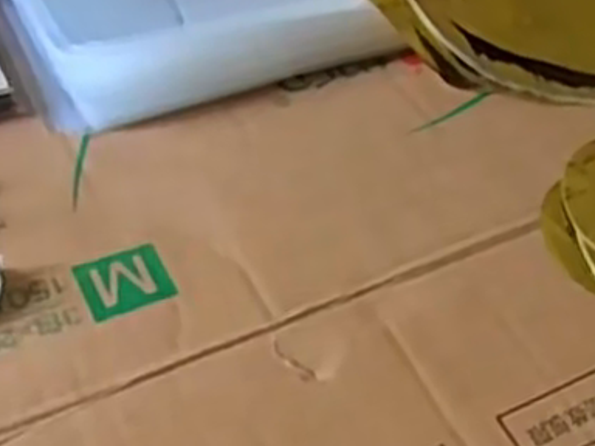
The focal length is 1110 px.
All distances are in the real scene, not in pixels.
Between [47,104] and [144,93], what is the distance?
4.5cm

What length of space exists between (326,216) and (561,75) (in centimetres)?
15.6

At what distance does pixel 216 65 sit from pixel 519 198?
16.4 centimetres

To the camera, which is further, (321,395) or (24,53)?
(24,53)

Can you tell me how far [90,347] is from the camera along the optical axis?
0.443m

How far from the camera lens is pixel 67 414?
0.421 meters

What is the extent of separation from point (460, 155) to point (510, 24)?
3.74 inches

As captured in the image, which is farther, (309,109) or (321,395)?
(309,109)

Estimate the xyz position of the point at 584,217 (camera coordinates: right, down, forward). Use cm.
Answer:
(12.8, -0.2, 48.4)

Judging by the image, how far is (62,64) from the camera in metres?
0.542

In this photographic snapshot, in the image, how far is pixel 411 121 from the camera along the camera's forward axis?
53.8 cm

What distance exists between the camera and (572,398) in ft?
1.380

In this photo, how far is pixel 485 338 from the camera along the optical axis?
17.32 inches

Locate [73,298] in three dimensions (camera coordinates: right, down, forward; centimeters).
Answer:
(-8.7, 2.9, 46.2)

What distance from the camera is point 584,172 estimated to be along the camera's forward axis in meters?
0.505

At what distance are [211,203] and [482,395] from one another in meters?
0.151

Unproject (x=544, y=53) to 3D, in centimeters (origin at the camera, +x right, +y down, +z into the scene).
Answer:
(12.8, -8.8, 56.1)

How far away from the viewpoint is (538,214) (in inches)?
19.14

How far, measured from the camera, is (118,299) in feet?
1.511

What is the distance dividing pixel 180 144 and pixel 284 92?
2.44 inches
